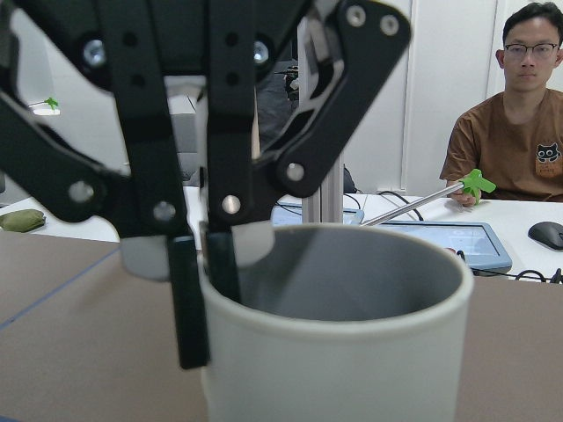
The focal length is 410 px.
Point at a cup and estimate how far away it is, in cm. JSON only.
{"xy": [345, 330], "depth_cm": 9.5}
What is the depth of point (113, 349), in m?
0.504
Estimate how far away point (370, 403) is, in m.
0.100
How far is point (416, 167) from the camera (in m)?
2.477
